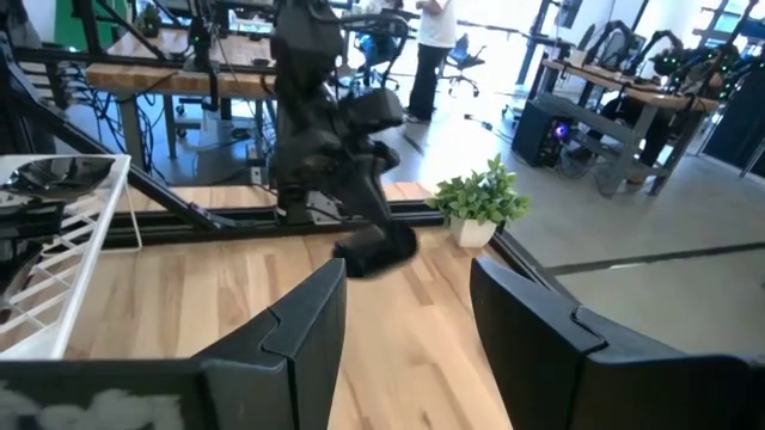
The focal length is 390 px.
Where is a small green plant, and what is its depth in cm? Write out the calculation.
Position in the image: (479, 197)
Edge pixels: (445, 217), (512, 185)
Size in the image = √((512 − 445)² + (217 − 185)²) = 74 px
Actual size ≈ 12.9 cm
Distance from the camera = focal length × actual size / size in the image = 390 × 12.9 / 74 = 68.0 cm
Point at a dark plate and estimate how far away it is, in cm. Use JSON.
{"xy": [62, 178], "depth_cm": 43.7}
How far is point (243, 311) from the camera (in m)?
0.523
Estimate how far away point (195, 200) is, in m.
0.725
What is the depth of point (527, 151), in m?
3.605
